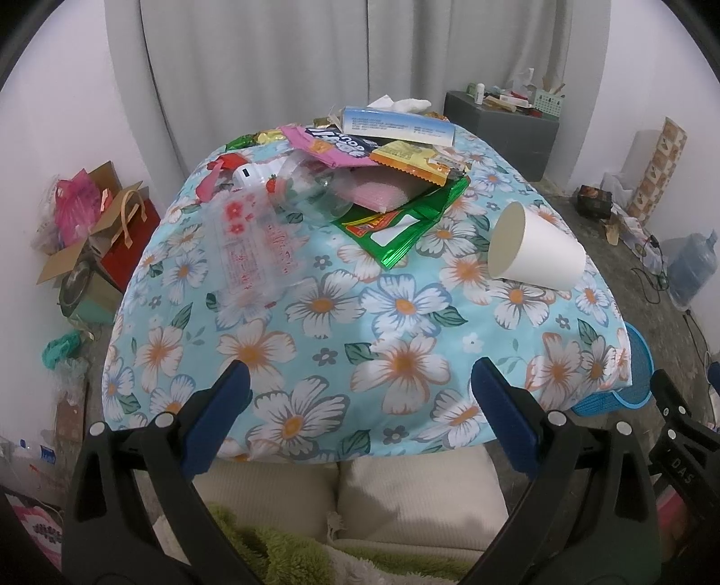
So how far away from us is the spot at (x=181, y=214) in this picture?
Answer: Somewhere near 335 millimeters.
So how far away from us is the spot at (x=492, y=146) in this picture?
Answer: Somewhere near 1062 millimeters.
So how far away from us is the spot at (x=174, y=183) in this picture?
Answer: Somewhere near 1019 millimeters.
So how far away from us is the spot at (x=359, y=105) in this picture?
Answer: Somewhere near 1035 millimeters.
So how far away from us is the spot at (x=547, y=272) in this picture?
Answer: Somewhere near 206 millimeters.
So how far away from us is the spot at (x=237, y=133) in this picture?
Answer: Somewhere near 983 millimeters.
